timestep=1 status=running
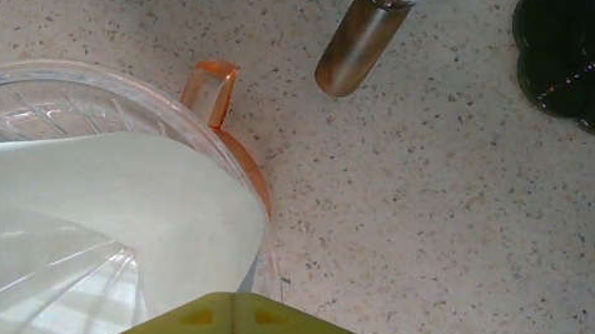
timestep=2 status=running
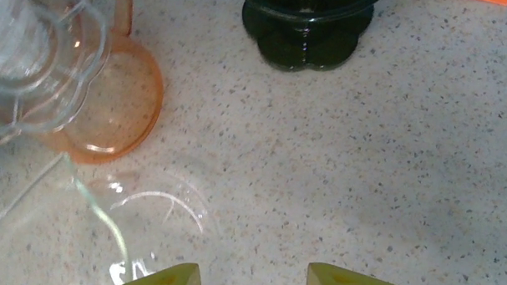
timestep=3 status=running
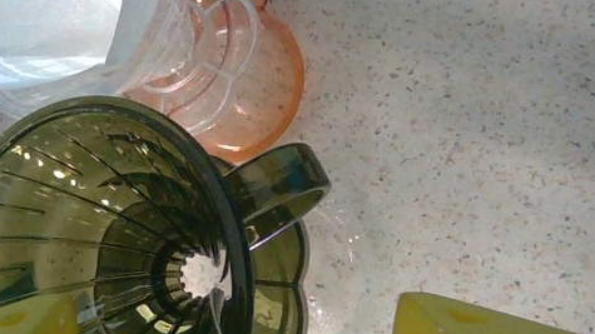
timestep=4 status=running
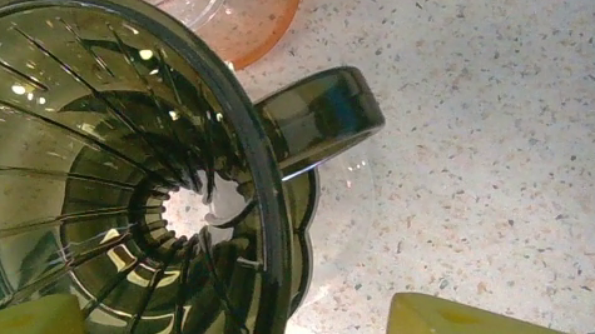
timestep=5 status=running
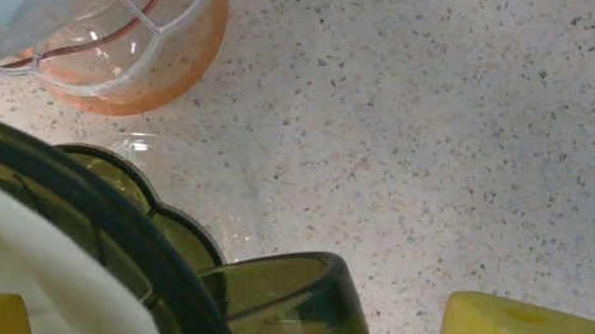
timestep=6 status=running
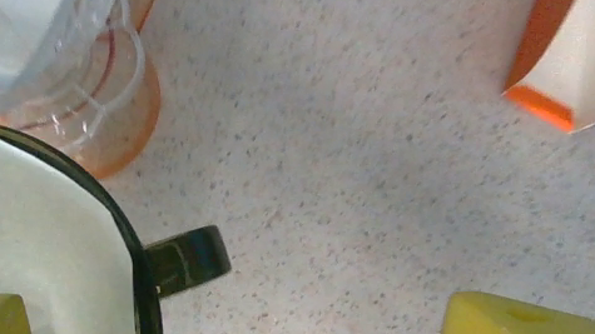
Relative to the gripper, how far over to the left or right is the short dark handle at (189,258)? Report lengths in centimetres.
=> left: 1.1 centimeters
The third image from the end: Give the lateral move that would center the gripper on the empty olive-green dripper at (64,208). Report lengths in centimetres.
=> left: 5.2 centimeters
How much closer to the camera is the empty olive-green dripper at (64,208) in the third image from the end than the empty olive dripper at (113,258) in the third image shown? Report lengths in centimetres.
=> 2.5 centimeters
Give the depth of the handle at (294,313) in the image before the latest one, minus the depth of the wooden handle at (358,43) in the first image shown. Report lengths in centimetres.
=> -12.6 centimeters
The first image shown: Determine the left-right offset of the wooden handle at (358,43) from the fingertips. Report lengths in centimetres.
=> right: 5.1 centimeters
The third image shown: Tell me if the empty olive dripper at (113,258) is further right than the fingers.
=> no
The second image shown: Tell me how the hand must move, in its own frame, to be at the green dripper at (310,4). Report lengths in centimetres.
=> right: 4.4 centimeters, up: 6.7 centimeters and forward: 20.0 centimeters
